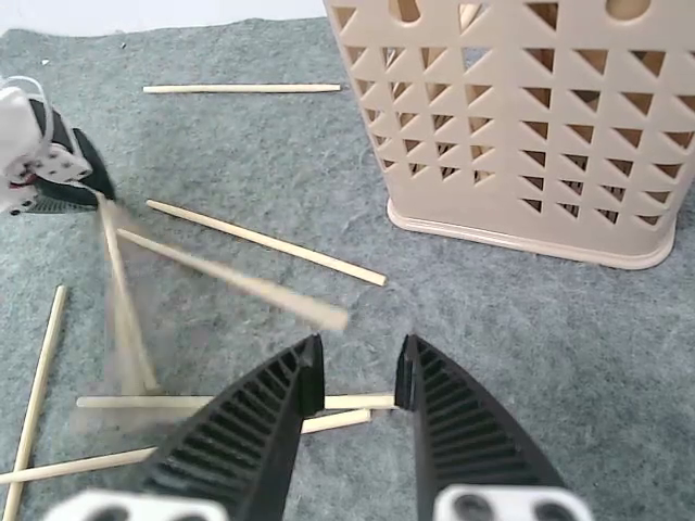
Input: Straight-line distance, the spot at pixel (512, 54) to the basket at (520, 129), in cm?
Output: Roughly 3.4 centimeters.
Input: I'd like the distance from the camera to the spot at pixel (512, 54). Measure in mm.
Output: Approximately 164 millimeters.
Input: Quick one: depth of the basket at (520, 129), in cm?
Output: 19.0 centimeters from the camera.
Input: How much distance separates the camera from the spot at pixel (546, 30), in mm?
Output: Depth: 153 millimeters.
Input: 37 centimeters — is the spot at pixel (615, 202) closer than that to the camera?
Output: yes
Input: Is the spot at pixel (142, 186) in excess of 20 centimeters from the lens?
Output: yes
